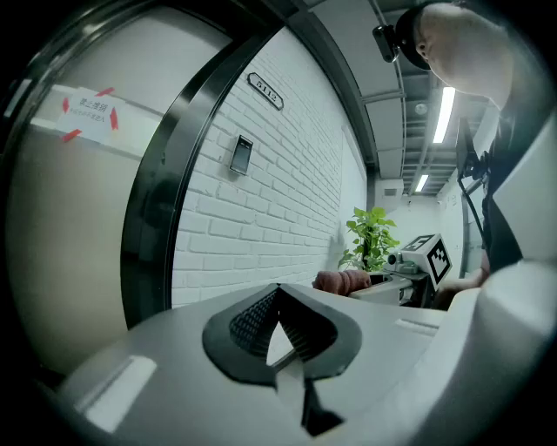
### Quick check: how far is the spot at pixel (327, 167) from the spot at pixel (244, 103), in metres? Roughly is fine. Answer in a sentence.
The spot at pixel (327, 167) and the spot at pixel (244, 103) sit about 0.92 m from each other.

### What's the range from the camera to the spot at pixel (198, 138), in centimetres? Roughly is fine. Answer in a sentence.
The spot at pixel (198, 138) lies at roughly 34 cm from the camera.

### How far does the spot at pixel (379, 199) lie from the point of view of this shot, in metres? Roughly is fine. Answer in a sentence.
The spot at pixel (379, 199) sits 3.46 m from the camera.

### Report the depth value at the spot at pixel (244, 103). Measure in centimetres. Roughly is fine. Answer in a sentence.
Looking through the camera, the spot at pixel (244, 103) is about 47 cm away.

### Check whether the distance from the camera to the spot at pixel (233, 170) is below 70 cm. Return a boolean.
true

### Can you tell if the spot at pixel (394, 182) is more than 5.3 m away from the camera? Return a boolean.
false

